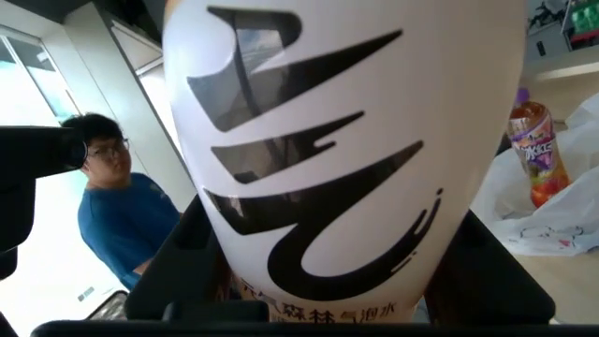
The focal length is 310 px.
- please estimate depth for point <565, 64>
(in cm) Return JSON.
- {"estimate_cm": 65.9}
- Does point <138, 304> fall at a range of less than 10 cm from the camera? Return JSON.
- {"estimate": true}
- Tell me which of point <372, 217> and point <564, 199> is more distant from the lens. Return JSON.
- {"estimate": "point <564, 199>"}
- depth of point <358, 273>
(in cm) Return JSON.
- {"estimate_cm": 6.8}
- distance from point <240, 273> to point <217, 204>, in cm? Return JSON.
- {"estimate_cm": 2.4}
- What's the length of the vector from point <564, 199> to point <138, 304>, in cm? Return JSON.
- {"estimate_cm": 53.3}
- How far would I have to move to get from point <372, 217> to point <358, 273> in a straight line, in cm? Return JSON.
- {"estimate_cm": 1.6}
- Depth reading at point <217, 204>, in cm? Return JSON.
- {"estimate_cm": 6.6}
